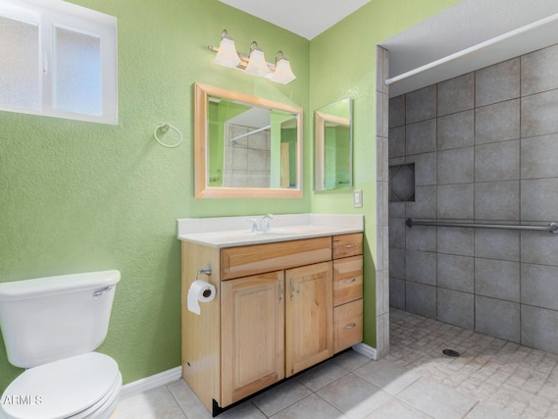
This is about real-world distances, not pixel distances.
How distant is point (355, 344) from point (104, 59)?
8.03ft

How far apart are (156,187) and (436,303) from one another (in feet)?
8.40

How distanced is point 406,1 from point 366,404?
236 centimetres

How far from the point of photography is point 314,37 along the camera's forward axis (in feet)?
7.93

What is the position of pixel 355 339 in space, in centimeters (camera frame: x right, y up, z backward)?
(53, -90, -200)

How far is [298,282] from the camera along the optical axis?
1.70 m

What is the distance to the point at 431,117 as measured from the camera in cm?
265

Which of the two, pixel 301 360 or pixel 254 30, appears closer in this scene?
pixel 301 360

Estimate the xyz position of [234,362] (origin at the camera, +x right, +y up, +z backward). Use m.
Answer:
(-0.22, -0.76, -1.45)

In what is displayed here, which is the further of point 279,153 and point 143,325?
point 279,153

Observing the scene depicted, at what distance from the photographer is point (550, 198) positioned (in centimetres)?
198

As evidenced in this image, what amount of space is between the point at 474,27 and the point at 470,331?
2.27 meters

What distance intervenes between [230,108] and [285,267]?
45.7 inches

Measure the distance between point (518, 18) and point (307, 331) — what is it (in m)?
2.20

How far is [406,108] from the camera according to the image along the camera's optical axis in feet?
9.34

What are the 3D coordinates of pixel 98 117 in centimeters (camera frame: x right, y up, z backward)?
(-102, 52, -167)

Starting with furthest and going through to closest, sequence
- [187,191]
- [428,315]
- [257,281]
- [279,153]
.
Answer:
[428,315]
[279,153]
[187,191]
[257,281]

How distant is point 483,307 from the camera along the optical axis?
2.33 meters

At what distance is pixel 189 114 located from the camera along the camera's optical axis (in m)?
1.87

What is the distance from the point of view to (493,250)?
2.28 meters

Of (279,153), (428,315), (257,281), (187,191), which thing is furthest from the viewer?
(428,315)

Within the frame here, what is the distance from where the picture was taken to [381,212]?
6.62 feet

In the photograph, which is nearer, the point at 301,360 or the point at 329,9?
the point at 301,360
